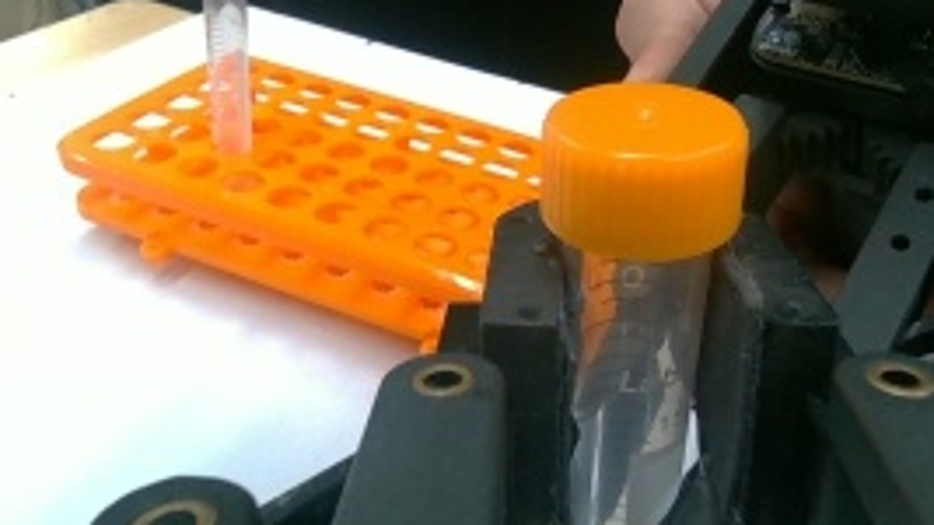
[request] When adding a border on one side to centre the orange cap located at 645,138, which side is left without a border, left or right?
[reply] Left.
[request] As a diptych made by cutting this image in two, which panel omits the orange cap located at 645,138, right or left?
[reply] Left.
